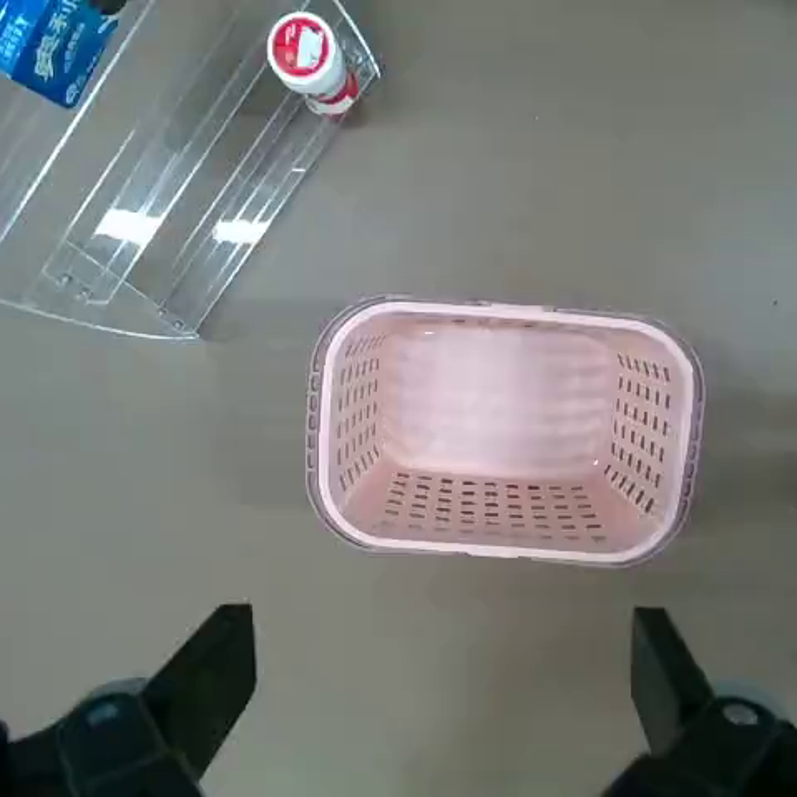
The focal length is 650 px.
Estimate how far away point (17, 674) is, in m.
0.705
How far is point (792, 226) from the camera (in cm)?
64.4
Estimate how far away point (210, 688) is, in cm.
11.9
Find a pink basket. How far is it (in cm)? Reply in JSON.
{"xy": [480, 430], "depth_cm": 66.6}
